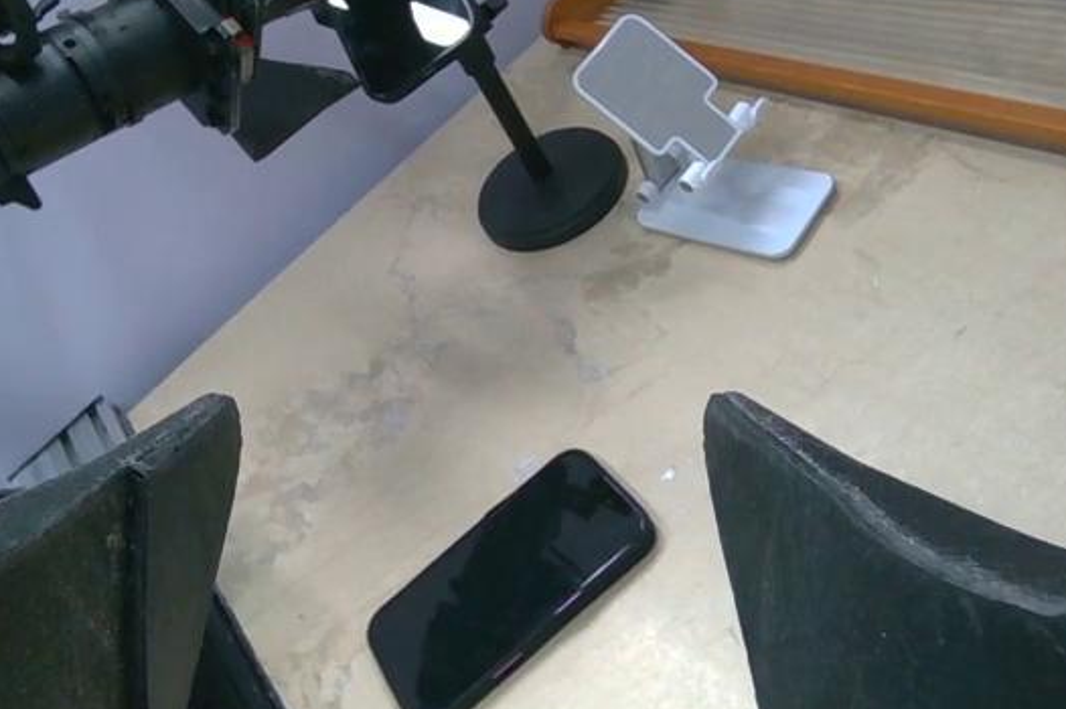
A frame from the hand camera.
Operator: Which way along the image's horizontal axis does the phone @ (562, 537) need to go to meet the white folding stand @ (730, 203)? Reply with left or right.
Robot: right
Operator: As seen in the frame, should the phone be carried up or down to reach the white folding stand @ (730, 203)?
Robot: up
